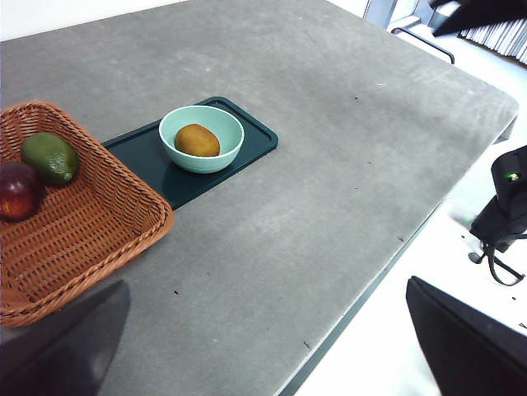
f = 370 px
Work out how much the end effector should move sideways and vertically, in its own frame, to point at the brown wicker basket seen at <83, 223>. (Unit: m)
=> left 0.229 meters, then down 0.119 meters
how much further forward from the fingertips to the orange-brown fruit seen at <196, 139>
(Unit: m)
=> 0.427 meters
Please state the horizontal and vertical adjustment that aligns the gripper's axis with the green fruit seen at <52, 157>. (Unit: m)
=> left 0.265 meters, then down 0.043 meters
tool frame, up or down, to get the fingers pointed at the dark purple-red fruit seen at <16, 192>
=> down
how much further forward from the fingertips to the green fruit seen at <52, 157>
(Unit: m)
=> 0.339 meters
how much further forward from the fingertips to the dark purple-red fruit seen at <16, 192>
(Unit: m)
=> 0.286 meters
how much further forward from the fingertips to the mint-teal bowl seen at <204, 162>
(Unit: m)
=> 0.400 meters
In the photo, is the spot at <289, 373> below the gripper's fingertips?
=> yes
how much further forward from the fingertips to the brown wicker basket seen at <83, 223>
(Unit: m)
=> 0.315 meters
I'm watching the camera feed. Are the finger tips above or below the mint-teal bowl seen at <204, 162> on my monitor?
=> below
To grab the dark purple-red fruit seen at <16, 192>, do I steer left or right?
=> left
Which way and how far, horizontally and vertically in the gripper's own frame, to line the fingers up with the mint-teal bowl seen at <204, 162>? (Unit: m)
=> left 0.092 meters, then down 0.064 meters
